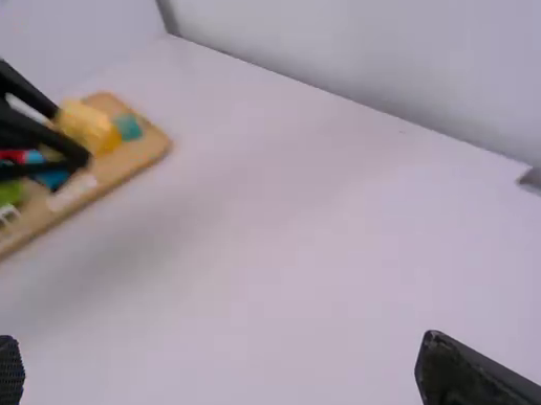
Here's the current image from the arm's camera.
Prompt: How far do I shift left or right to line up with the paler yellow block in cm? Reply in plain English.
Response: Something like 9.1 centimetres left.

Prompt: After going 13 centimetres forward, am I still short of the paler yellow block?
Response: yes

